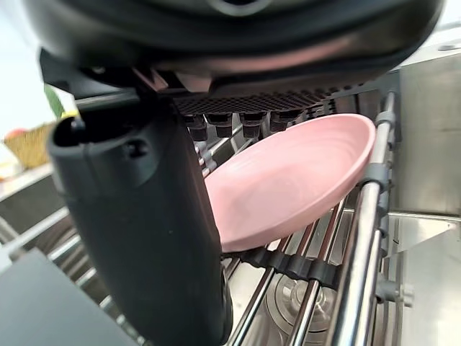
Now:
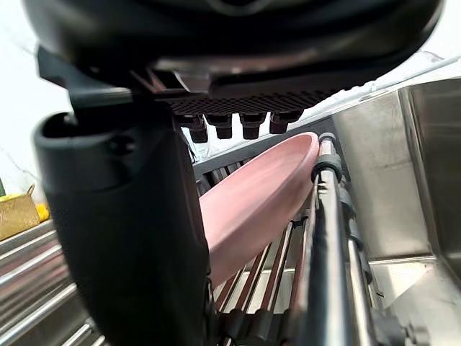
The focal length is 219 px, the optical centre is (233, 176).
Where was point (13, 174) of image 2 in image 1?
hidden
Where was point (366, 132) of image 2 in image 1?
[435, 91]
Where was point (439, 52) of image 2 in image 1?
out of view
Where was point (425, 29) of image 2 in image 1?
on the gripper
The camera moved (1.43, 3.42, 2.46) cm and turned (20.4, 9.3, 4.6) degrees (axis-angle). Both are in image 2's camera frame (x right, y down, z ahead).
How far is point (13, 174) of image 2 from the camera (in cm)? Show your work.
Match in image 1: hidden, so can't triangulate
Depth by eye ≈ 75.0 cm
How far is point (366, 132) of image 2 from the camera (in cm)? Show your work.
Match in image 1: (435, 91)
Lens distortion: small
Without the rotation = (435, 91) rotated by (-20.4, -9.3, -4.6) degrees = (363, 166)
Parallax in y = 166 - 132 = 34 px
Pixels from centre = 166 - 176 = -10 px
Depth = (focal length · move down - pixels from centre · move ahead) / parallax = (219 · 3.42 - (-10) · 2.46) / 34 = (748.98 - (-24.6)) / 34 = 773.58 / 34 = 22.8 cm
